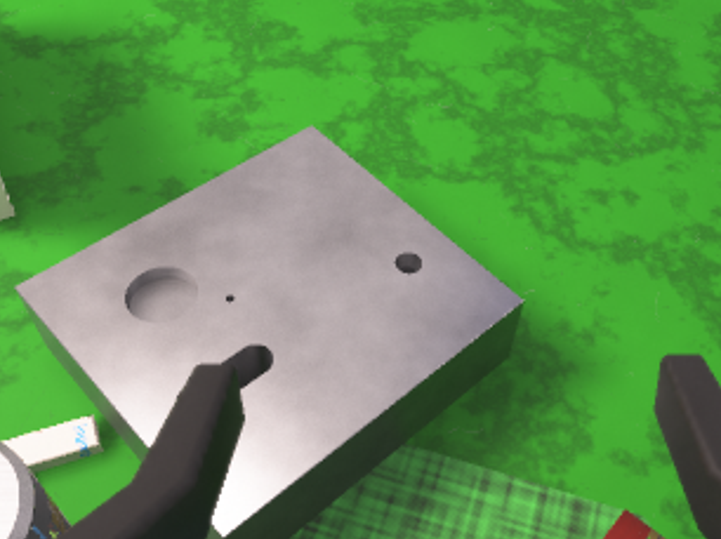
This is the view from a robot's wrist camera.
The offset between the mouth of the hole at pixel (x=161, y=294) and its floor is 9 millimeters.
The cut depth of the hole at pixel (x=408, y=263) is 13 millimeters.
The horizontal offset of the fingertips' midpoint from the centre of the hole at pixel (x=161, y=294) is 229 millimeters.
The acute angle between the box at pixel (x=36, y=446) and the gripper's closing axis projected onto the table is 22°.
